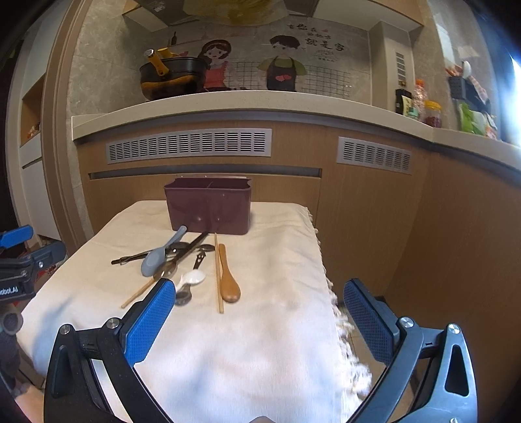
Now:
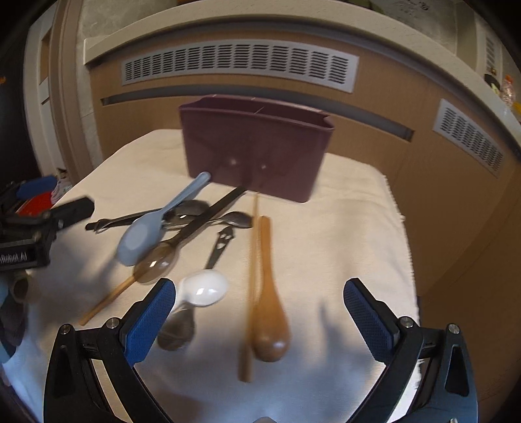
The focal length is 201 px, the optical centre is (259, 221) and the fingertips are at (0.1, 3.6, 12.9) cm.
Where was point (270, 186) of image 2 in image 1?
[222, 229]
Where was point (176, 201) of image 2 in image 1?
[170, 242]
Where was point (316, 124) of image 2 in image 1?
[243, 187]
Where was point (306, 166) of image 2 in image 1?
[242, 214]
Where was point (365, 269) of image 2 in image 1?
[283, 259]
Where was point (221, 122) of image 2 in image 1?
[189, 195]
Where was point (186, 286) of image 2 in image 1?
[184, 278]
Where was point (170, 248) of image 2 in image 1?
[172, 264]
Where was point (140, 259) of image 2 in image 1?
[156, 271]
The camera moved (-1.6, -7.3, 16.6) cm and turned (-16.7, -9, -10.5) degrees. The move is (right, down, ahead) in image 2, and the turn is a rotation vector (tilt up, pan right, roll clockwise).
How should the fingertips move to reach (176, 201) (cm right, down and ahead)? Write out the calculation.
Match in image 1: (170, 242)
Lens distortion: too large to triangulate
Depth ≈ 21.7 cm
Right of the camera ≈ -9.5 cm
Down from the camera ≈ -2.2 cm
From the fingertips = (right, down, depth) - fingertips = (-9.5, -2.2, 21.7) - (0.1, 3.6, 12.9) = (-9.6, -5.8, 8.8) cm
Between the fingers? no
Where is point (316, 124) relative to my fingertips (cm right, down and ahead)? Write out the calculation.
Match in image 1: (243, 187)
Lens distortion: too large to triangulate
Depth ≈ 23.7 cm
Right of the camera ≈ 7.7 cm
Down from the camera ≈ -12.9 cm
From the fingertips = (right, down, depth) - fingertips = (7.7, -12.9, 23.7) - (0.1, 3.6, 12.9) = (7.6, -16.5, 10.8) cm
Between the fingers? no
